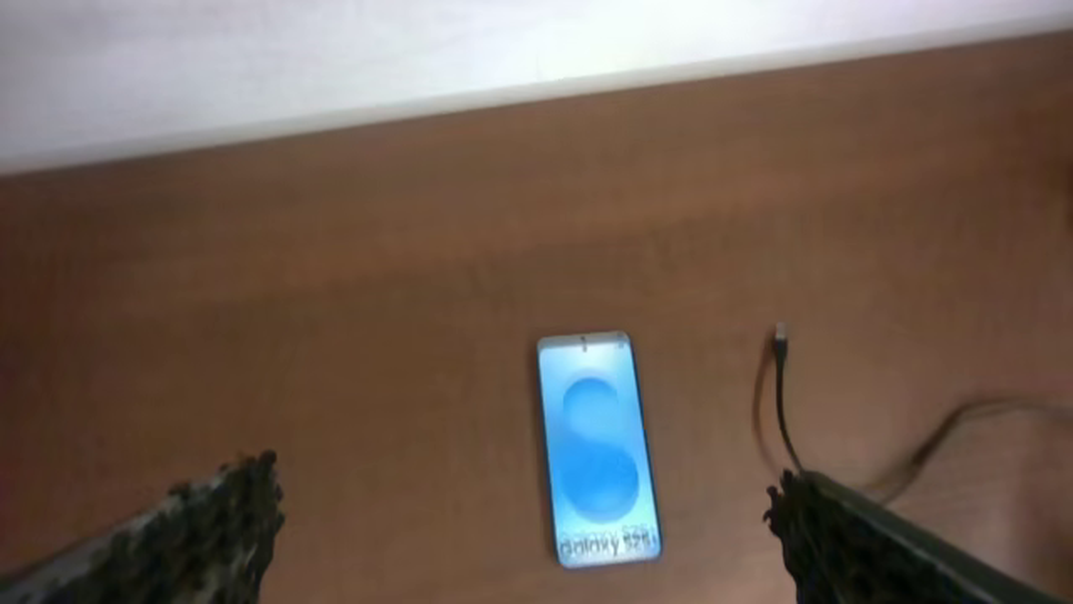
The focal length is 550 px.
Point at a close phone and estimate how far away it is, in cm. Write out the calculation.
Pixel: (606, 519)
Endpoints: (585, 335), (610, 562)
Size in the image = √((610 − 585)² + (562 − 335)²) = 228 px
Real size ≈ 16.4 cm
Depth = focal length × real size / size in the image = 550 × 16.4 / 228 = 39.6 cm
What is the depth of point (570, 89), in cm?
50.9
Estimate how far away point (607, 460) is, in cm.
39.8
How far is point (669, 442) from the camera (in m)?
0.41
